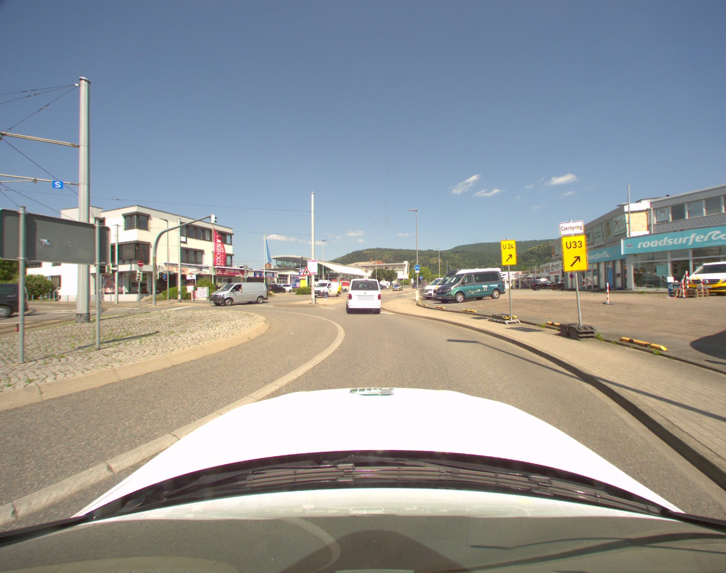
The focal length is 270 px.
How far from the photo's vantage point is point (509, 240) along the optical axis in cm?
974

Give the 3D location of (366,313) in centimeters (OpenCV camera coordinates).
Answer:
(-10, 159, 1532)

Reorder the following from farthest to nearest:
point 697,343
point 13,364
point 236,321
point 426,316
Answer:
1. point 426,316
2. point 236,321
3. point 697,343
4. point 13,364

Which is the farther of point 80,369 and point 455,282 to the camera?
point 455,282

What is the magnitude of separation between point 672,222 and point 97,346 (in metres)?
50.7

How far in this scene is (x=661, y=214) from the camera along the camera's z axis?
33503mm

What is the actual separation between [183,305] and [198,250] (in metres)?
19.1

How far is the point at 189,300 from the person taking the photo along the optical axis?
100 feet

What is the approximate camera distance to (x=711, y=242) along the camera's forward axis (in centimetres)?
1863

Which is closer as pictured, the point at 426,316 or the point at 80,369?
the point at 80,369

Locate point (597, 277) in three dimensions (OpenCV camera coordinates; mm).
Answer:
(24103, -731, 28515)

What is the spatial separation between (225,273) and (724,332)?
4599 centimetres

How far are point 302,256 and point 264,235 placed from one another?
144ft

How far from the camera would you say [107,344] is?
6.19m

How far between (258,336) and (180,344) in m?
2.04

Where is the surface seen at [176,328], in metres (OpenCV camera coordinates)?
(-6.06, 1.35, 8.60)

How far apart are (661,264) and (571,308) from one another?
1736cm

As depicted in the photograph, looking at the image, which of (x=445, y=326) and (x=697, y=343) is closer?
(x=697, y=343)

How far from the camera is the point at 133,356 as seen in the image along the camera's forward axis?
16.9 feet

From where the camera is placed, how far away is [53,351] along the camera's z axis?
229 inches

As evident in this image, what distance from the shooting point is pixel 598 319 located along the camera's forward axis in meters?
8.90

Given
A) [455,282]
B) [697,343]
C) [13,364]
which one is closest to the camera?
[13,364]

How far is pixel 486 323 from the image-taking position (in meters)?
10.1
